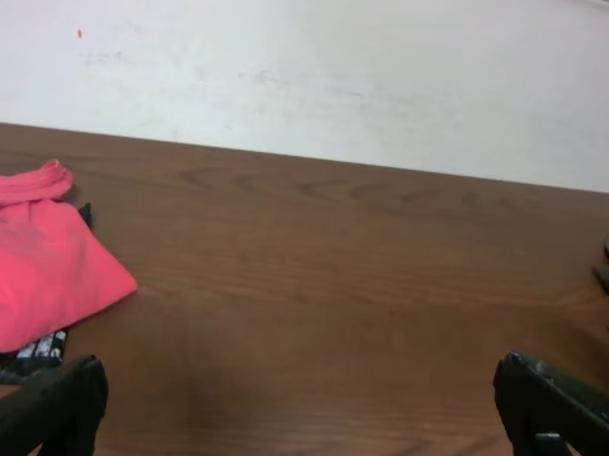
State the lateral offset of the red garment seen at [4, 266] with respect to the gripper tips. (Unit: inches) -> left: 11.2 inches
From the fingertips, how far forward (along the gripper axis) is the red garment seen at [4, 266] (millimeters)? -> roughly 261 millimeters
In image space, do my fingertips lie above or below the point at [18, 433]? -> above
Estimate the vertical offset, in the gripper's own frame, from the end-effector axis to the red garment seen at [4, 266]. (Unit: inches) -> down: 5.2 inches
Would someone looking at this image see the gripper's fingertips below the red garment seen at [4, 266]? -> yes
